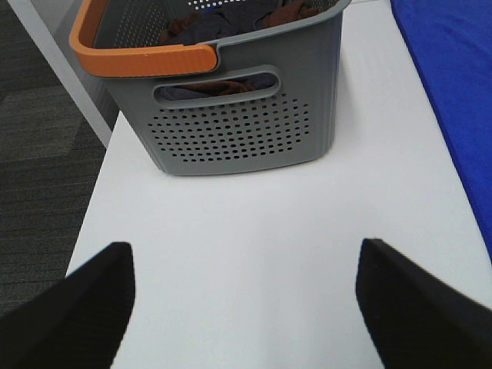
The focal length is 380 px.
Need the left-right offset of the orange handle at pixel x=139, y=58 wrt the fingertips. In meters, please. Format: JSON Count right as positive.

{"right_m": -0.085}

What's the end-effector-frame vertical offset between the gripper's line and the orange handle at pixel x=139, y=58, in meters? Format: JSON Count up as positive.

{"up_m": 0.045}

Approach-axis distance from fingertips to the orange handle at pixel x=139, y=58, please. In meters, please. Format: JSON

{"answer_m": 0.233}

